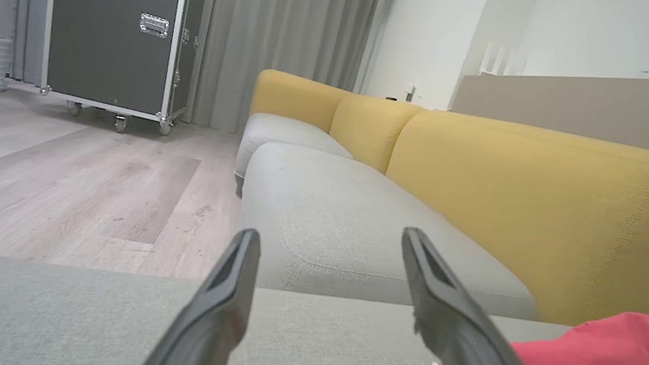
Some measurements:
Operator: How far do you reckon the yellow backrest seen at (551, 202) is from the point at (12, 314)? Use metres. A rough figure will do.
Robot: 0.92 m.
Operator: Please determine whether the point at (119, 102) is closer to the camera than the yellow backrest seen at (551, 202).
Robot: No.
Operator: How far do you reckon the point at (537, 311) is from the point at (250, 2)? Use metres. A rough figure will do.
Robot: 3.35 m.
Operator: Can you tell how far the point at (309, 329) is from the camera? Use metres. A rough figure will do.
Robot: 0.34 m.
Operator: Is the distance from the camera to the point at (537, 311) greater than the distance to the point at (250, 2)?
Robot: No.
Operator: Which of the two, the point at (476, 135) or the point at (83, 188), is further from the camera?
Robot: The point at (83, 188).
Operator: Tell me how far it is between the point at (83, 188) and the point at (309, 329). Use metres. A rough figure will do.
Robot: 1.39 m.
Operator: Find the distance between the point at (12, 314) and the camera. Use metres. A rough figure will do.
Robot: 0.26 m.
